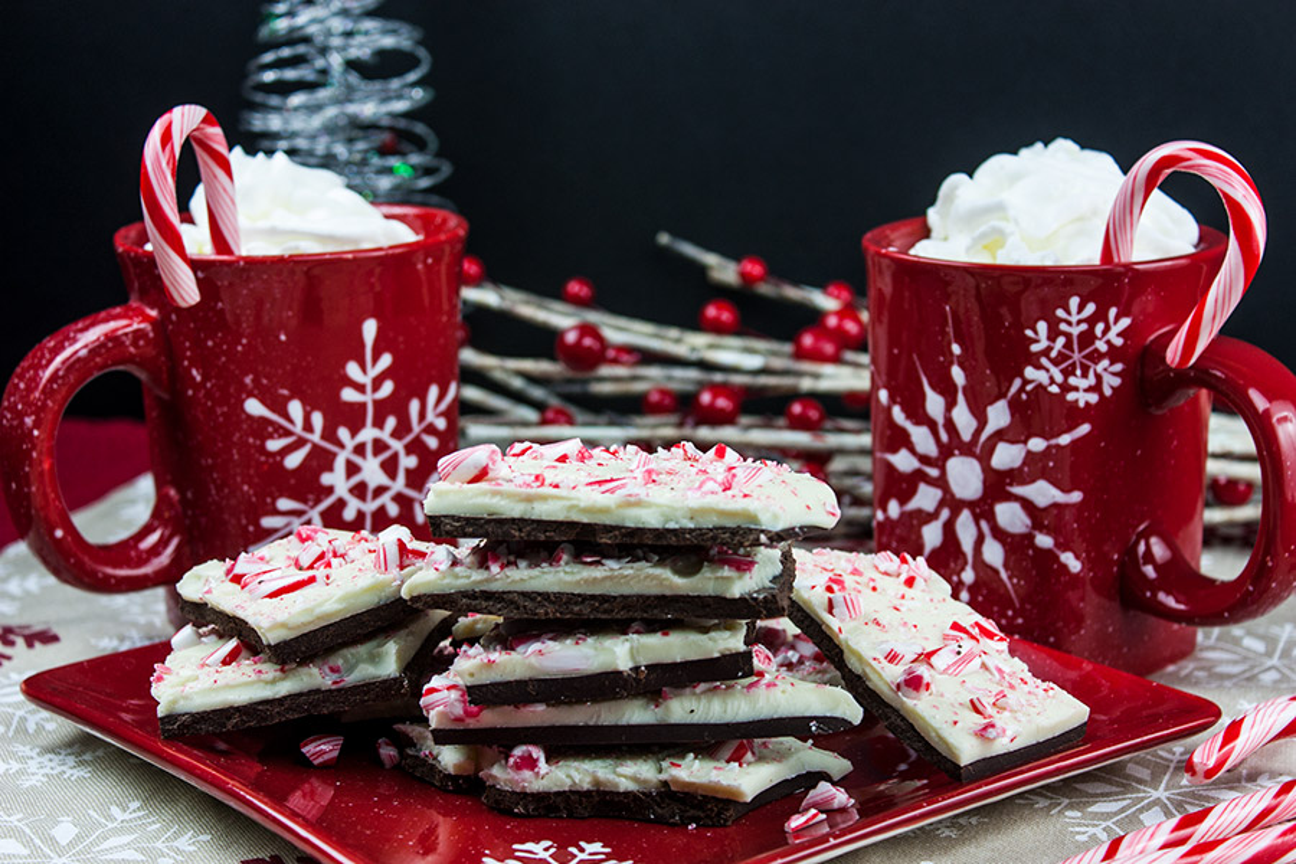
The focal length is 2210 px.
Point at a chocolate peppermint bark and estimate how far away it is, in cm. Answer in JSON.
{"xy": [645, 713], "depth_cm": 47.3}
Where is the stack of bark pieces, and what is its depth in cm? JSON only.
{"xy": [619, 634], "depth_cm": 47.2}
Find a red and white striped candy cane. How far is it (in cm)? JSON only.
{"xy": [1233, 254], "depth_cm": 53.3}
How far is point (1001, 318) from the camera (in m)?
0.55
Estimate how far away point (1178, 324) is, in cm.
54.7
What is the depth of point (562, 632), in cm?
47.5
